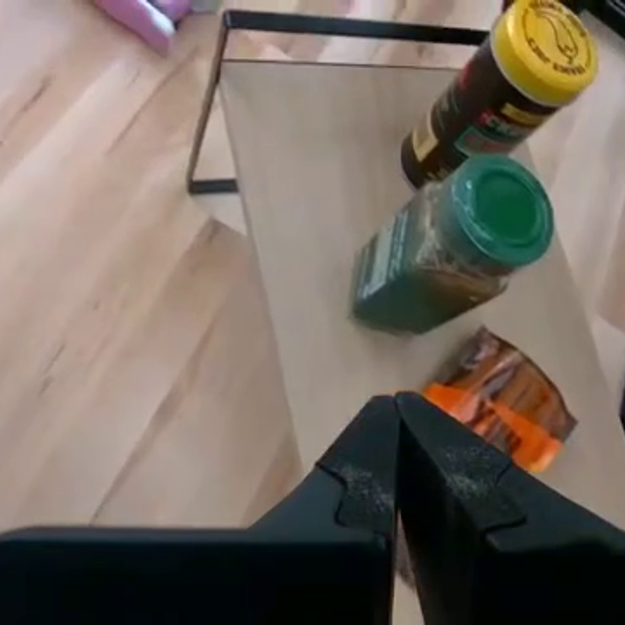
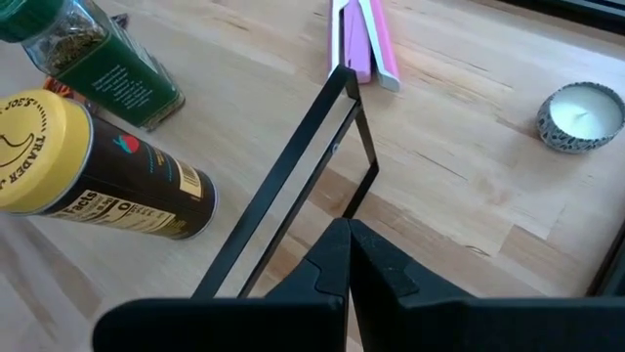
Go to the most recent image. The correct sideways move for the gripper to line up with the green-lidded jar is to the left.
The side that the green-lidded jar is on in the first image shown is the right.
